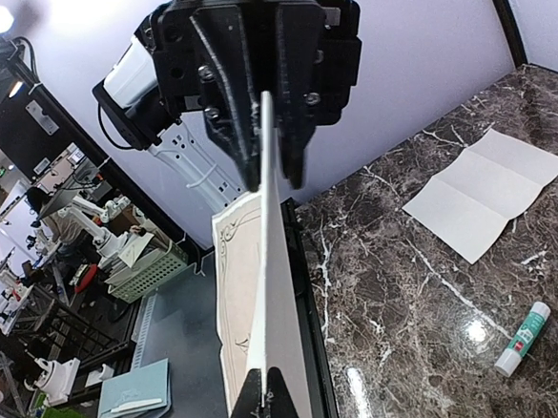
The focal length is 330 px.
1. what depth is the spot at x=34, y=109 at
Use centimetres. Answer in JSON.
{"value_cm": 68.2}
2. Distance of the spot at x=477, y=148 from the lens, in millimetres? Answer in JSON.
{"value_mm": 530}
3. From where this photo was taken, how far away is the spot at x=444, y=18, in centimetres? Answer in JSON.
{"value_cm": 58.8}
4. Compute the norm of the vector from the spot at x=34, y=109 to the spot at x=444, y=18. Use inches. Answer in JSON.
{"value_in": 41.2}
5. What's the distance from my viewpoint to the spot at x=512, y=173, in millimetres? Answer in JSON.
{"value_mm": 441}
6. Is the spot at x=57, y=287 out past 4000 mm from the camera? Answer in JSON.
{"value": false}
